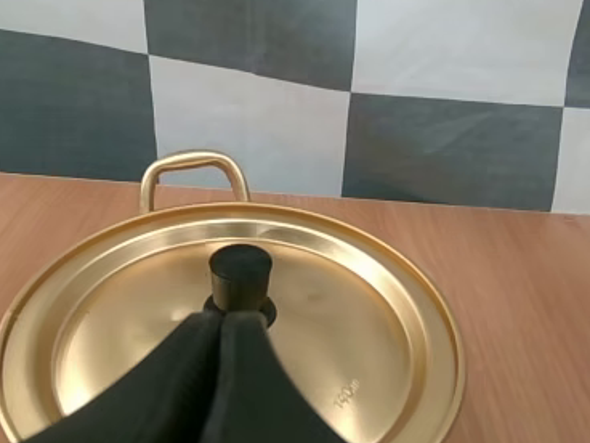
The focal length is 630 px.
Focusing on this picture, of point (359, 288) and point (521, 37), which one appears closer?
point (359, 288)

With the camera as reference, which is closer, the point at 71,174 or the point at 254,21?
the point at 254,21

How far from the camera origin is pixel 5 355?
8.71 inches

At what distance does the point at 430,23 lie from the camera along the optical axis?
423 millimetres

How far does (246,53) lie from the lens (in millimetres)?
444

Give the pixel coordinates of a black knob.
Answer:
(238, 276)

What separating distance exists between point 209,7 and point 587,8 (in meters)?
0.26

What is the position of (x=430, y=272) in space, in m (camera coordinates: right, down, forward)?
(0.084, 0.031, 0.392)

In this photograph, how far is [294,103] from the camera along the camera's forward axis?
45.2 cm

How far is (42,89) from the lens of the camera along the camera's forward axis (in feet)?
1.66

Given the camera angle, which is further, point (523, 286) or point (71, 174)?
point (71, 174)

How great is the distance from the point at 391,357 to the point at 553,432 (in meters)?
0.11

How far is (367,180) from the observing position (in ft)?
1.53

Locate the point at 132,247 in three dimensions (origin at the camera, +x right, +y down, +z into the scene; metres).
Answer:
(-0.073, 0.012, 0.282)

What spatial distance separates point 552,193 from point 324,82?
0.19 m

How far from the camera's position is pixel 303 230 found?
11.71 inches

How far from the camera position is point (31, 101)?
0.52 metres

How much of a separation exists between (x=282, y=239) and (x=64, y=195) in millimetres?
218
